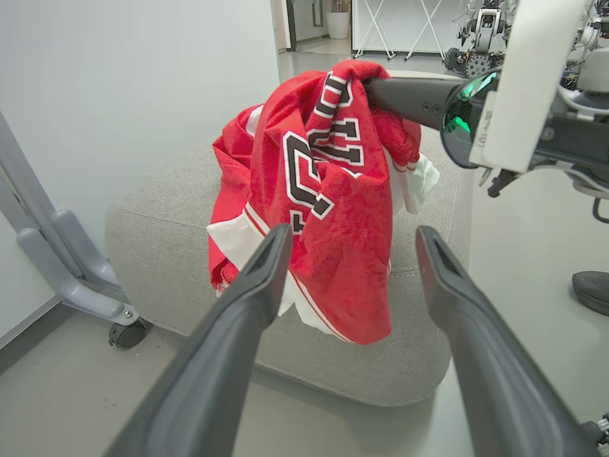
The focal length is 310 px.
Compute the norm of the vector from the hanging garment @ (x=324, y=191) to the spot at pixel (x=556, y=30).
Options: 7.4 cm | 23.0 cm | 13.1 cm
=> 13.1 cm
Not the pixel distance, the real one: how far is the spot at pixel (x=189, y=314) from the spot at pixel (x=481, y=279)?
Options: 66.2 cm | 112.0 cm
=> 66.2 cm
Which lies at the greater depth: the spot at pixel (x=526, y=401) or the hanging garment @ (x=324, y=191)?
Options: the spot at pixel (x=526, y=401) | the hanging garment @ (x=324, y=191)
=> the hanging garment @ (x=324, y=191)
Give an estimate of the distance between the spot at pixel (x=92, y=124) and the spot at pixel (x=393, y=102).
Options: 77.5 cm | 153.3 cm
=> 77.5 cm
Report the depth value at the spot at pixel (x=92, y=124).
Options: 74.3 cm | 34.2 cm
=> 74.3 cm
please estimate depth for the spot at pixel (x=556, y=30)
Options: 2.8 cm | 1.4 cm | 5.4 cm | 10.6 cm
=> 10.6 cm
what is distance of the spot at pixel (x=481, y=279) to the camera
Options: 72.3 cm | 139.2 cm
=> 72.3 cm
